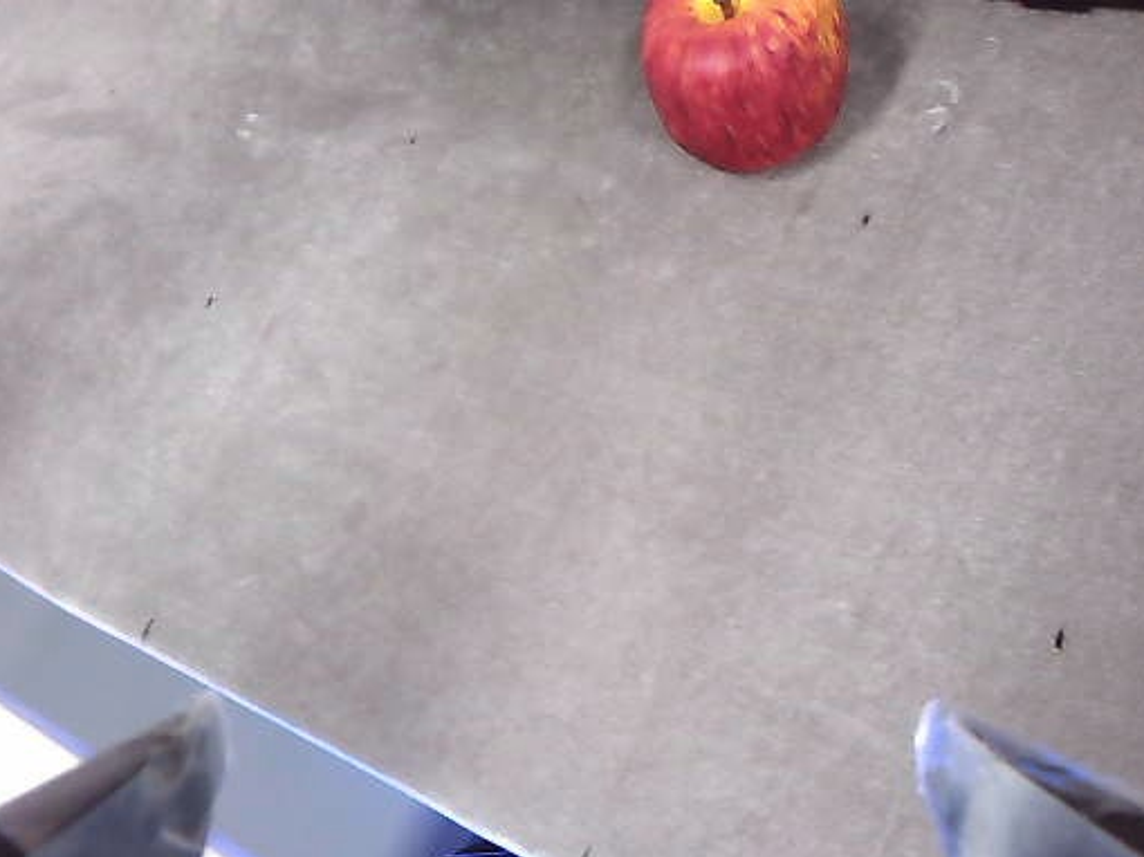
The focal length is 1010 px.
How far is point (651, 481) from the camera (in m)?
0.367
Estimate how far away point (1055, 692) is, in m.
0.298
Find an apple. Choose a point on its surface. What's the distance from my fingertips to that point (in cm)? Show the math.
Where the fingertips would meet: at (580, 730), depth ≈ 13.4 cm
Apple: at (743, 77), depth ≈ 34.0 cm
Ahead = object depth - fingertip depth = 34.0 - 13.4 = 20.6 cm
Right of the fingertips ≈ 5.4 cm
Down from the fingertips ≈ -17.9 cm
Straight-line distance = √(ahead² + right² + down²) = √(20.6² + 5.4² + (-17.9)²) = 27.8 cm
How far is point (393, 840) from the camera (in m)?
1.185
